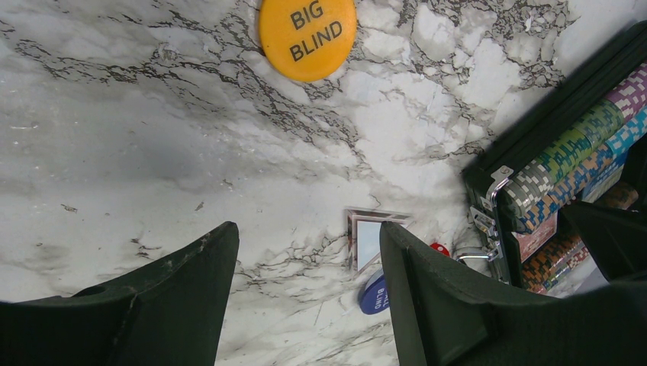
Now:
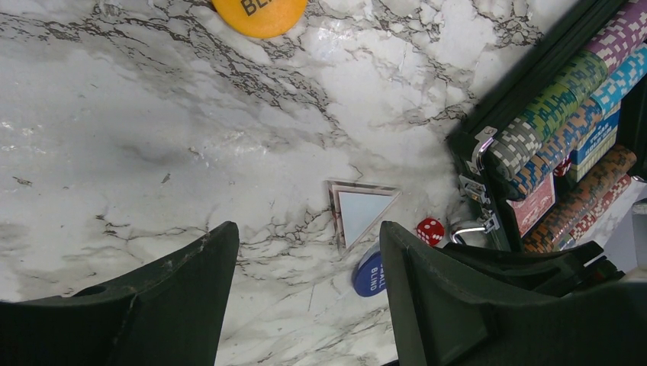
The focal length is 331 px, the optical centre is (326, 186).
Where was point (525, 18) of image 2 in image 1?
[550, 62]
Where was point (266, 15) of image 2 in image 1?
[311, 60]
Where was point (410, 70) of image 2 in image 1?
[437, 110]
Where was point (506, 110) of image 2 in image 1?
[524, 151]
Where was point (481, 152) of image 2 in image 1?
[496, 190]
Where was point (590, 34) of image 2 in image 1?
[612, 84]
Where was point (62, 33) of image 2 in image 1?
[122, 76]
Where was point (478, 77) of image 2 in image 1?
[498, 116]
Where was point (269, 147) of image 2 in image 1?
[298, 179]
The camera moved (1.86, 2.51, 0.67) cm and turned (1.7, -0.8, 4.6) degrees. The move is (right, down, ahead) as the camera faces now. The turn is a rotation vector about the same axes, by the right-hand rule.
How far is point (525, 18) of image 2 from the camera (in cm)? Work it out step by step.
Same point in image 1: (550, 62)
Lens distortion: small
With the camera's turn undone = (550, 62) rotated by (-1.7, 0.8, -4.6) degrees = (544, 54)
Disparity in y = 54 − 18 = 36 px
Pixels from centre = 54 − 186 = -132 px
Depth = (focal length × move down − pixels from centre × move ahead) / disparity = (331 × 2.51 − (-132) × 0.67) / 36 = (830.81 − (-88.44)) / 36 = 919.25 / 36 = 25.5 cm
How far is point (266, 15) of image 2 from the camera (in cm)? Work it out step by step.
Same point in image 1: (311, 60)
Lens distortion: small
With the camera's turn undone = (311, 60) rotated by (-1.7, 0.8, -4.6) degrees = (306, 73)
Disparity in y = 73 − 15 = 58 px
Pixels from centre = 73 − 186 = -113 px
Depth = (focal length × move down − pixels from centre × move ahead) / disparity = (331 × 2.51 − (-113) × 0.67) / 58 = (830.81 − (-75.71)) / 58 = 906.52 / 58 = 15.6 cm
